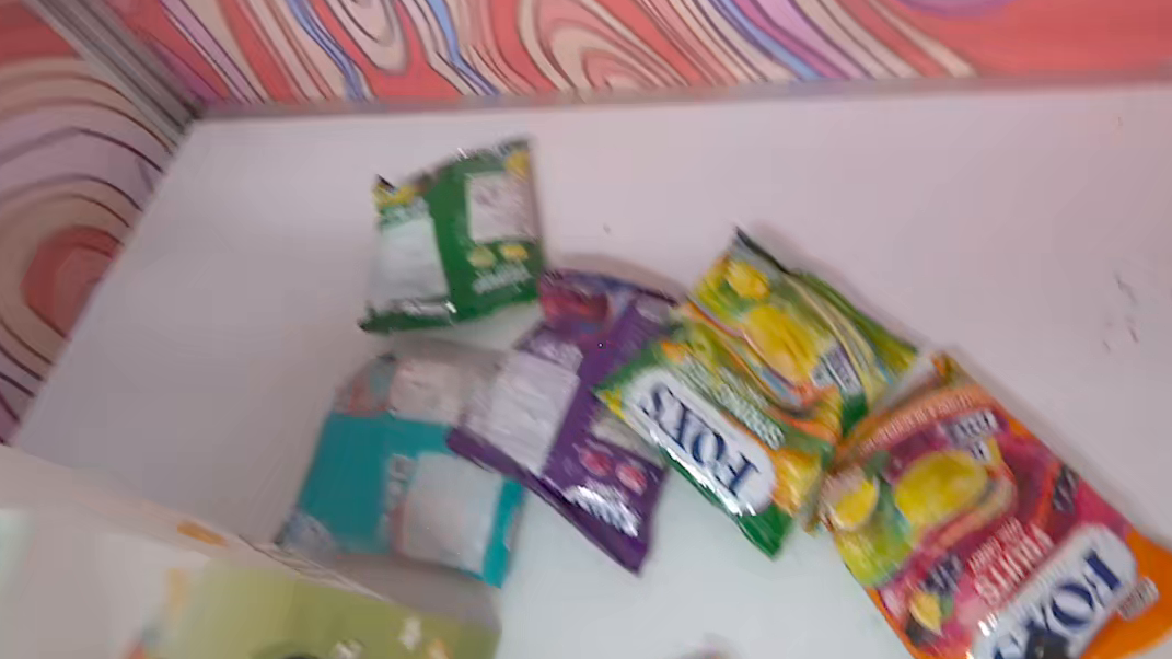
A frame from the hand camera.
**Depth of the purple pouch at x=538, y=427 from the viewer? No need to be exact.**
Around 44 centimetres.

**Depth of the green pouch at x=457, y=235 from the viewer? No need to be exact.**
Around 55 centimetres.

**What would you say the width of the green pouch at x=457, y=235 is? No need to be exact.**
Around 12 centimetres.

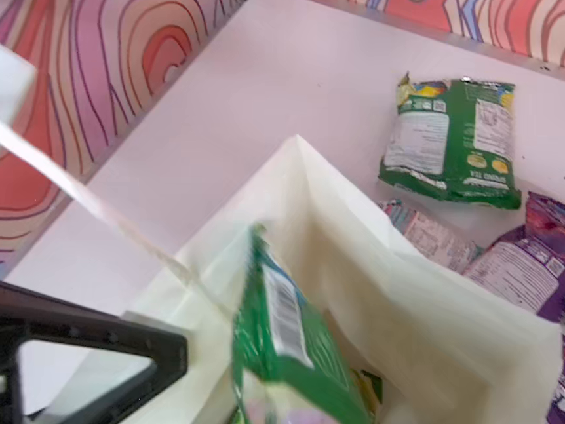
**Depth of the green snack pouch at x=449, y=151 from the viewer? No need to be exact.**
Around 44 centimetres.

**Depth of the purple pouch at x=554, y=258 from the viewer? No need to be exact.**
Around 36 centimetres.

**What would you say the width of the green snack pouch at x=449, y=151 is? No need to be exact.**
Around 12 centimetres.

